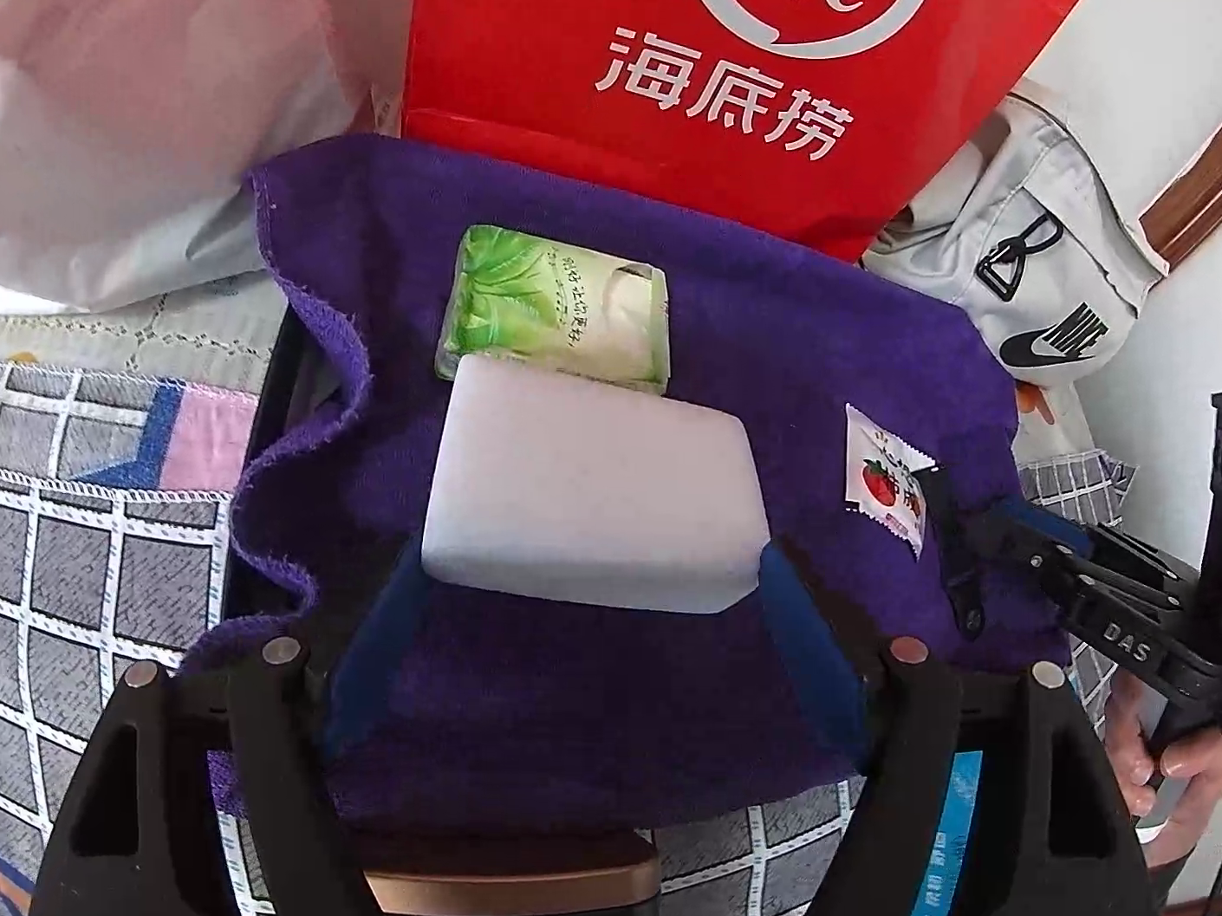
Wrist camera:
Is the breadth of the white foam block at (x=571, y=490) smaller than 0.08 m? yep
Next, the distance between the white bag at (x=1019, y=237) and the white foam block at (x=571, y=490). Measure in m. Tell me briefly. About 0.292 m.
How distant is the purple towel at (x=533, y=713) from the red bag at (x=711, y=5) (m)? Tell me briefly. Roughly 0.219 m.
